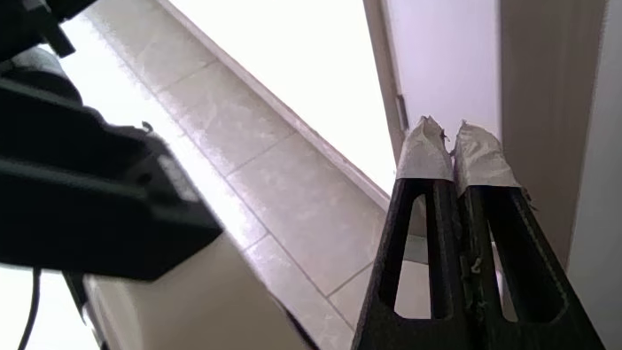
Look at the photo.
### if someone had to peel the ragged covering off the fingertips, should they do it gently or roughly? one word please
gently

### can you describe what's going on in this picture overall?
the camera is looking past a pair of black gripper fingers, held close together, toward a floor with light tiles. there's a very bright white area beyond the tiles and a pale, door-like surface on the right. a dark, blurry piece of equipment fills much of the left side, and the gripper doesn't seem to be holding anything.

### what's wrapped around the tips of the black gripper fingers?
there's some pale, worn-looking tape on the tips of the fingers.

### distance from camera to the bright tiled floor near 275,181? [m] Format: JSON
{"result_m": 1.92}

